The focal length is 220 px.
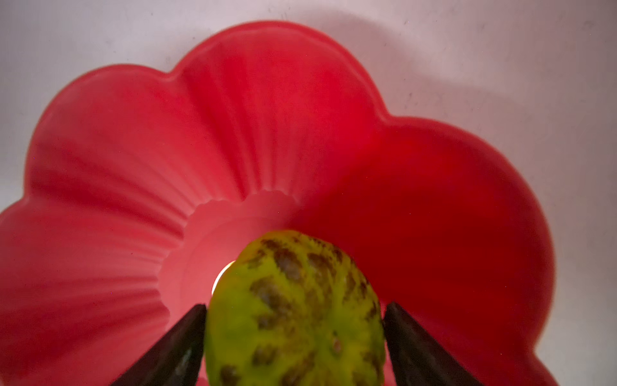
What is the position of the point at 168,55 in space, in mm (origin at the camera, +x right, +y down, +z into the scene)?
(-83, -83, 140)

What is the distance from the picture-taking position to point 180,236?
0.14 meters

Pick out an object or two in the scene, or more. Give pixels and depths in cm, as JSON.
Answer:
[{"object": "glossy red flower-shaped bowl", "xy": [234, 117], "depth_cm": 10.4}, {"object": "shiny lime-green lumpy plastic fruit", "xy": [293, 310], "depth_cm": 6.8}]

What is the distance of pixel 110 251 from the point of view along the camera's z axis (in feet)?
0.42

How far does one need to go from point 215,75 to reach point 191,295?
0.413ft

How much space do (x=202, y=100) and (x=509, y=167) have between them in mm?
118

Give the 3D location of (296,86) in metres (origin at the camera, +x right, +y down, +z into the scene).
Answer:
(0.000, -0.040, 0.088)

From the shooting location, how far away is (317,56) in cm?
7.9

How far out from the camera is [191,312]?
8.5 cm

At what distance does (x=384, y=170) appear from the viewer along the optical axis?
94 millimetres

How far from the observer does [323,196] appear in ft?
0.39

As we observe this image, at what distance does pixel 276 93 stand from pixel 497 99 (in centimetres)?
11.9

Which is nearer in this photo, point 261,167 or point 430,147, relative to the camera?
point 430,147

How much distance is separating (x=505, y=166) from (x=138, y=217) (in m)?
0.17

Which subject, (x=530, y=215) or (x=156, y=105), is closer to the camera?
(x=530, y=215)

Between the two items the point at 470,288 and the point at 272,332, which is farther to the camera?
the point at 470,288

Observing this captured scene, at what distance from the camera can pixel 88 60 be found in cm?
14.9

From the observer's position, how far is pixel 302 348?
0.07m
